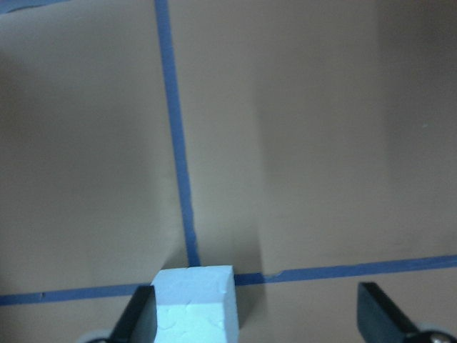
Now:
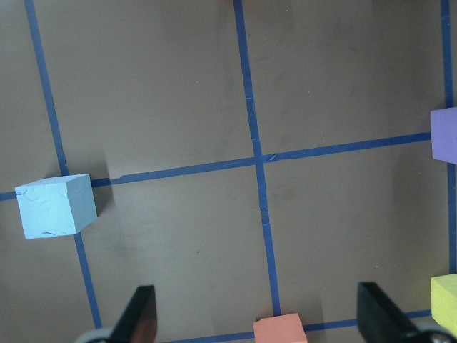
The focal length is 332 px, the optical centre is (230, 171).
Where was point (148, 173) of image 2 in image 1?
[326, 270]
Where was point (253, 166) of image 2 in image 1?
out of view
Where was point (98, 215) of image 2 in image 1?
[241, 327]
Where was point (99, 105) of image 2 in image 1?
[258, 162]
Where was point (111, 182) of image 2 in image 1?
[266, 280]
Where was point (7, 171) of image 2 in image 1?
[107, 254]
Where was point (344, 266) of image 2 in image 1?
out of view
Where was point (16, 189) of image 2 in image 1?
hidden
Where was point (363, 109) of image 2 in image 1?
out of view
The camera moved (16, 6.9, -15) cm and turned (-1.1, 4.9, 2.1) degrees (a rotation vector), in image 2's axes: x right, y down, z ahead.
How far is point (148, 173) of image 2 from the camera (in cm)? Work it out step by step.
Same point in image 1: (326, 270)
Lens distortion: small
Without the rotation = (326, 270) rotated by (1.1, -4.9, -2.1) degrees = (299, 258)
Shift in x = 299 - 148 = 151 px
Pixels from centre = 299 - 230 = 69 px
Depth = (focal length × move right - pixels from centre × move ahead) / shift = (332 × 16 - 69 × (-15)) / 151 = (5312 - (-1035)) / 151 = 6347 / 151 = 42.0 cm
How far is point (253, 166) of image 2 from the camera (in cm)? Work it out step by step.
Same point in image 1: out of view, so can't triangulate
Estimated depth ≈ 41.8 cm
